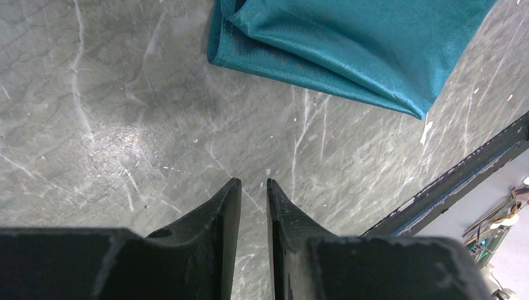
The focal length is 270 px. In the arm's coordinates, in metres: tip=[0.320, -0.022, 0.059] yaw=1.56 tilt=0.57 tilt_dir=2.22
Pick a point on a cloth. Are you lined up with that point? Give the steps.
Cloth: at (370, 51)
Where the gripper would land: (221, 140)
Error right in the picture ≈ 0.119 m
Error up in the picture ≈ 0.052 m
Picture right, in the arm's axes = (cos(yaw), sin(yaw)) = (cos(1.56), sin(1.56)) = (0.011, 1.000)
Picture up, in the arm's axes = (-sin(yaw), cos(yaw)) = (-1.000, 0.011)
Move = error right × picture right + error up × picture up = 0.119 × (0.011, 1.000) + 0.052 × (-1.000, 0.011) = (-0.051, 0.120) m
Target = tip + move = (0.320, -0.022) + (-0.051, 0.120) = (0.269, 0.098) m
Length of the move = √((-0.051)² + 0.120²) = 0.130 m
Lined up (within 0.02 m)? 0.130 ≥ 0.02, so no
